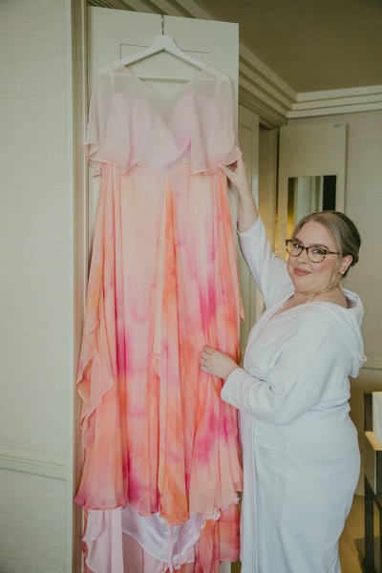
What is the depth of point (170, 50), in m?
1.508
